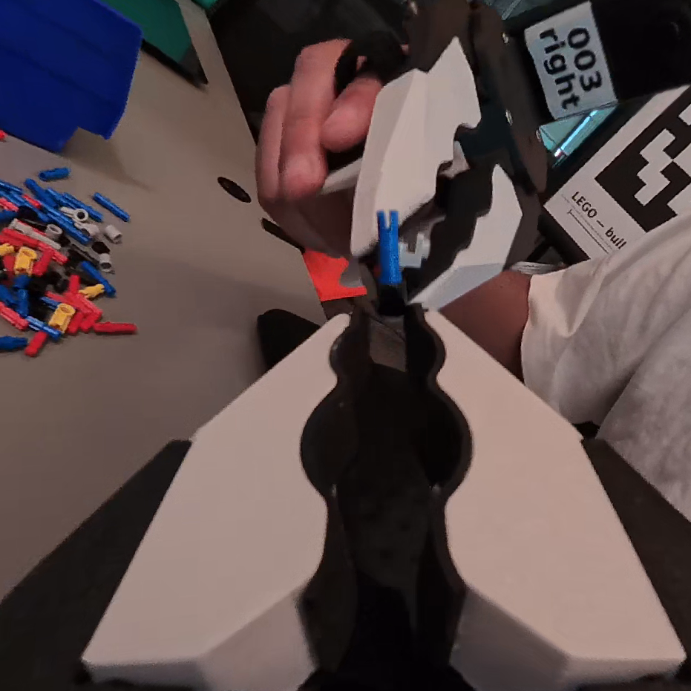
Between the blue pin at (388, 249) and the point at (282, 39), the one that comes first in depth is the blue pin at (388, 249).
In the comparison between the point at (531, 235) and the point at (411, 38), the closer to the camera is the point at (411, 38).
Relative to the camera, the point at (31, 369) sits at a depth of 26.8 centimetres.
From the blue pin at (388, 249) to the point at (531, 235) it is 11.1 centimetres.
